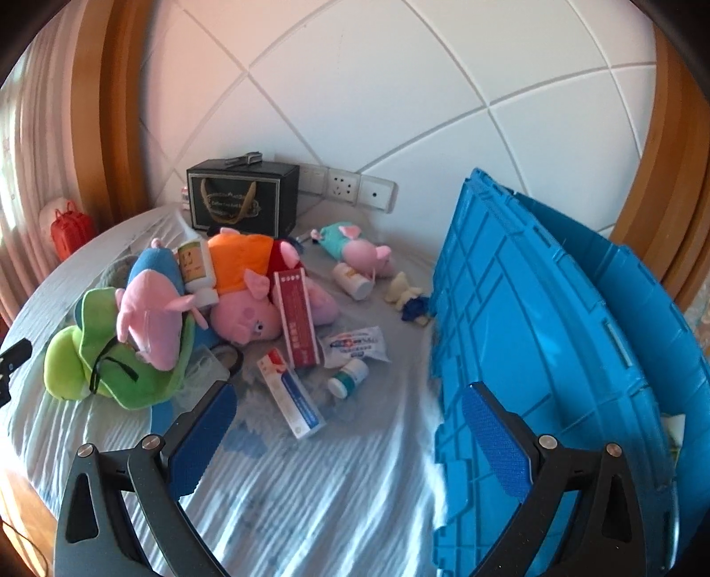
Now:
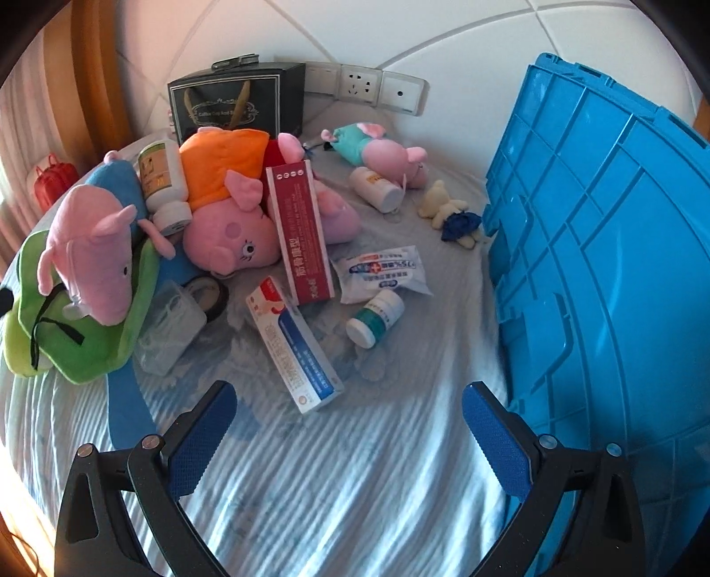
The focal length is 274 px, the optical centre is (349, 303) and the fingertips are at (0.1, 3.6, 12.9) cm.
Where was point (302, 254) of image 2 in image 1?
[298, 333]
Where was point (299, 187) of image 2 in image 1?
[296, 287]
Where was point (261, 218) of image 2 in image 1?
[268, 305]
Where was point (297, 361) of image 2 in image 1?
[294, 404]
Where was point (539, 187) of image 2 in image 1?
[457, 282]
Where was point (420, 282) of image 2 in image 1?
[381, 352]
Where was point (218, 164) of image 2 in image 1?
[238, 262]
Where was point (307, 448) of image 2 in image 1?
[300, 463]
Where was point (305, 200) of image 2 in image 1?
[300, 296]
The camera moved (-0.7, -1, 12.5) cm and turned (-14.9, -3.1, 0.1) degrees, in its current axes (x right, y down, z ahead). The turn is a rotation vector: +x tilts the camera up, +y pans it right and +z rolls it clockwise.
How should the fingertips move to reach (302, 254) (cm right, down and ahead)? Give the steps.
Match in image 1: (298, 333)
Lens distortion: too large to triangulate
Depth by eye ≈ 25.9 cm
Right of the camera = (x − centre x) × depth / focal length = (302 − 349) × 25.9 / 274 = -4.4 cm
Down from the camera = (y − centre y) × depth / focal length = (254 − 303) × 25.9 / 274 = -4.6 cm
Offset = (right, down, depth) − fingertips = (-4.4, -4.6, 25.9) − (0.1, 3.6, 12.9) = (-4.5, -8.2, 13.0) cm
Between the fingers? no
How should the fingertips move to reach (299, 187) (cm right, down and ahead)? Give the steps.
Match in image 1: (296, 287)
Lens distortion: too large to triangulate
Depth by eye ≈ 24.0 cm
Right of the camera ≈ -4.7 cm
Down from the camera ≈ -11.0 cm
Offset = (right, down, depth) − fingertips = (-4.7, -11.0, 24.0) − (0.1, 3.6, 12.9) = (-4.8, -14.6, 11.1) cm
Between the fingers? no
